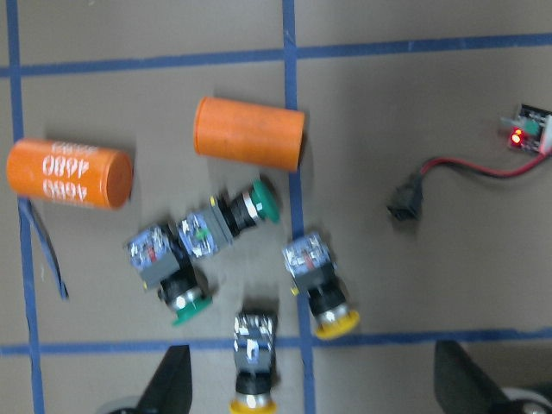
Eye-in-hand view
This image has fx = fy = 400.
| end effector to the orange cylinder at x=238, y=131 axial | 15.1 centimetres. |
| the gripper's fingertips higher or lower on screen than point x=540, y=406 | Higher. |
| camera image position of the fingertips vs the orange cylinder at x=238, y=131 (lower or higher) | Lower. |
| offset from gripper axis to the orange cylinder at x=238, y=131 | Left by 4.3 centimetres, then up by 9.9 centimetres. |
